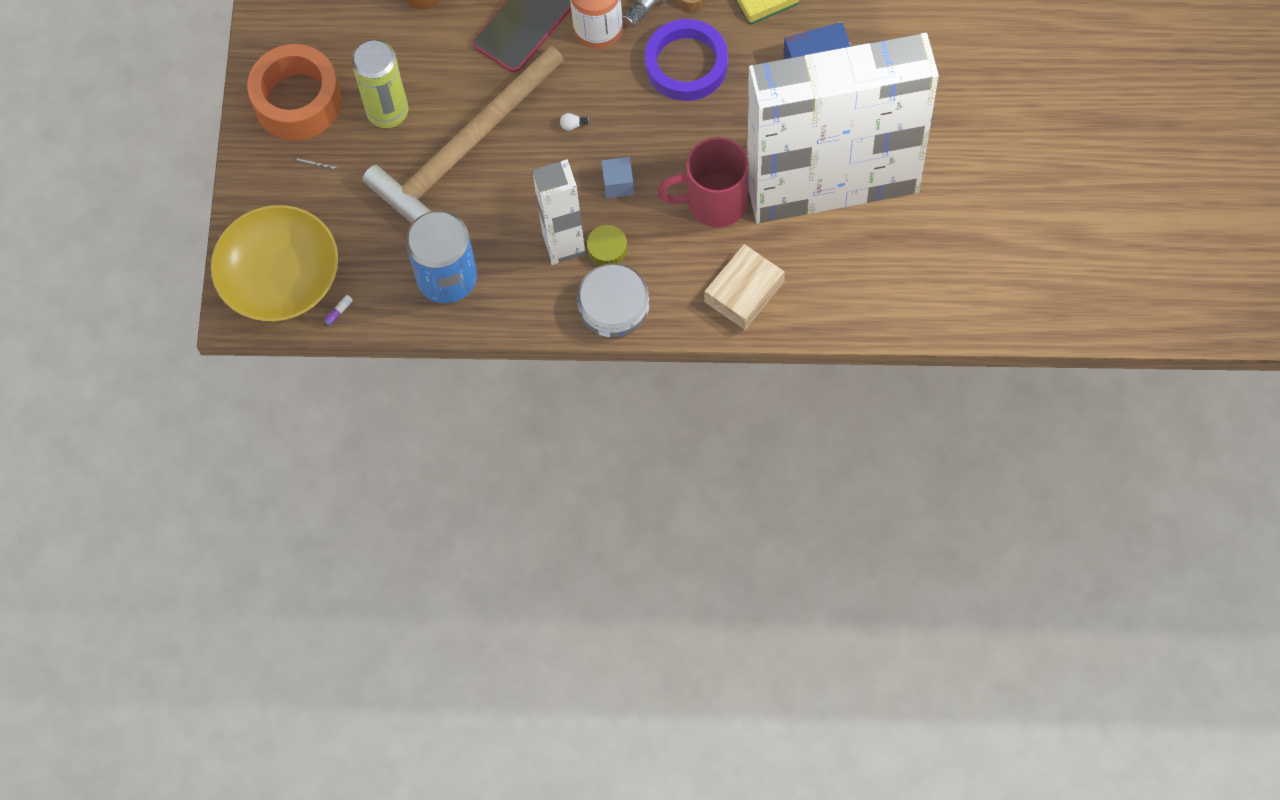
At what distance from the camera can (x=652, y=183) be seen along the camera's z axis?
9.725ft

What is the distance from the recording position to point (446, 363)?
366.7 centimetres

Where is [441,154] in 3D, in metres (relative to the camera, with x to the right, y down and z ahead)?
(-0.243, -0.301, 2.960)

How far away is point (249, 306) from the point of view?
2.91 metres

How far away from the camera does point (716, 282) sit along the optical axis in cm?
287.6

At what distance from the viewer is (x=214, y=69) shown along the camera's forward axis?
3872 mm

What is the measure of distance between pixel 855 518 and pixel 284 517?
845mm

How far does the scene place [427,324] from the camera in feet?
9.53

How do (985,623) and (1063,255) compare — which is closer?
(1063,255)

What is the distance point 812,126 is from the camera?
2733 mm

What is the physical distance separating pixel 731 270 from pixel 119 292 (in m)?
1.25

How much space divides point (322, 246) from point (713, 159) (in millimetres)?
485

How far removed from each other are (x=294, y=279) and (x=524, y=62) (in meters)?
0.40

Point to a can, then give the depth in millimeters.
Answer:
[441, 256], 2815 millimeters

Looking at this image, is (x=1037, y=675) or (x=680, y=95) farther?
(x=1037, y=675)

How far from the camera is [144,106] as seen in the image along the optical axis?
12.635ft

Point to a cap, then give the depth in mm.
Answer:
(607,245), 2916 mm

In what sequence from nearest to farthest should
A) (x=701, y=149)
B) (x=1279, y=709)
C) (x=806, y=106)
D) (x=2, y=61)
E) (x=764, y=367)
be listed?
(x=806, y=106)
(x=701, y=149)
(x=1279, y=709)
(x=764, y=367)
(x=2, y=61)

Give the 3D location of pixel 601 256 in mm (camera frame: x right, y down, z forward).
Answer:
(-46, -173, 2911)
